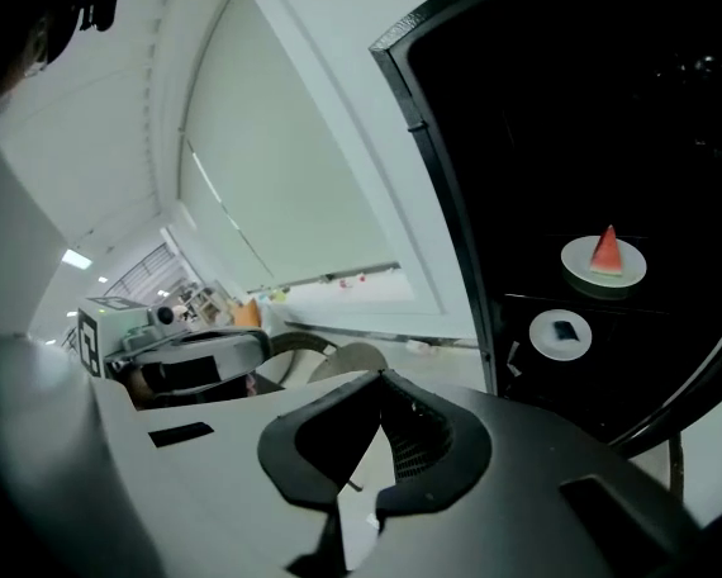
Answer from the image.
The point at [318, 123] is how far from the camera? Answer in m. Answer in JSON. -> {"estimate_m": 0.70}
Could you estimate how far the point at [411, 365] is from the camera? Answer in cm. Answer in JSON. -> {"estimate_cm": 104}
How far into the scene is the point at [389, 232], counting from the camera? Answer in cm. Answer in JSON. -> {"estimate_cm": 71}
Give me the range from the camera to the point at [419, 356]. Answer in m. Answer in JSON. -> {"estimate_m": 1.04}
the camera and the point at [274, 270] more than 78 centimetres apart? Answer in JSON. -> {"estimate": true}
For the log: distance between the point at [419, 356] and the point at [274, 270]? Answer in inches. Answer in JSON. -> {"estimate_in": 63}
